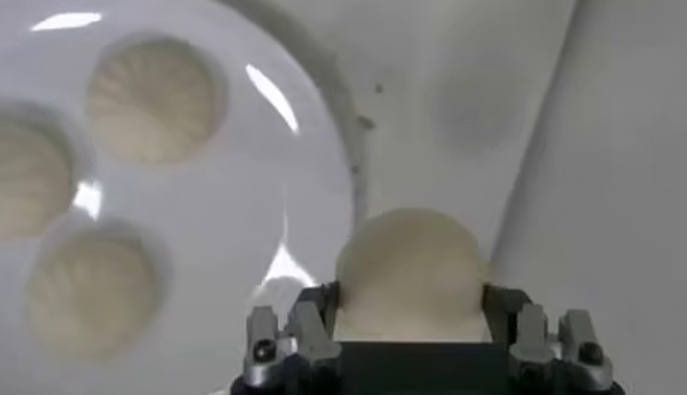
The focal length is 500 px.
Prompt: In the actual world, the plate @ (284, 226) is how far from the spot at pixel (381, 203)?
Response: around 8.1 centimeters

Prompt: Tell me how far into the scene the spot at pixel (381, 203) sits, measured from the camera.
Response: around 41.2 centimeters

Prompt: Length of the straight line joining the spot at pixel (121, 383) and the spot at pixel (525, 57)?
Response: around 41.3 centimeters

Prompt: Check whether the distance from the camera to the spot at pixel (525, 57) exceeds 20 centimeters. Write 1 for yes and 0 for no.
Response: 1

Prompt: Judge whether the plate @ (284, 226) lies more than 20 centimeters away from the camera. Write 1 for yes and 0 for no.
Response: 1

